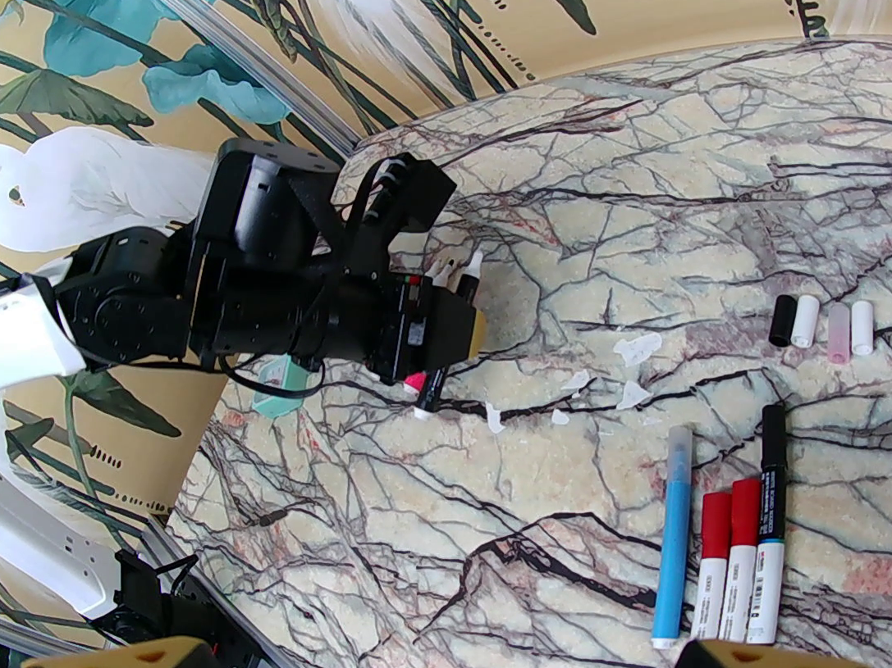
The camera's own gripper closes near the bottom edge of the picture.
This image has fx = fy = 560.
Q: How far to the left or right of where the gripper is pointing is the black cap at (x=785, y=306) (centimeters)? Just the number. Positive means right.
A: 20.8
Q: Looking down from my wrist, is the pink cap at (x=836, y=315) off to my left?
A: No
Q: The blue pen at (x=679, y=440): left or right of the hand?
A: right
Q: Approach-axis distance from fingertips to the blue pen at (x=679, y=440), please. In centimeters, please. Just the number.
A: 20.4
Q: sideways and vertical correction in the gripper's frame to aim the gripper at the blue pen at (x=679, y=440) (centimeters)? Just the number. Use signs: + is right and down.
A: (13.8, 10.0)
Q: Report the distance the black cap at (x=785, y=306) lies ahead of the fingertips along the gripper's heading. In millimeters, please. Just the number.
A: 225
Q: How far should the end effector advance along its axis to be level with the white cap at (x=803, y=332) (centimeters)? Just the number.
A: 20.3
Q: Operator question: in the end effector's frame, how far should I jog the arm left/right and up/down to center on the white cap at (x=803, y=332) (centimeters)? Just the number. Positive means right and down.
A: (21.1, 2.5)
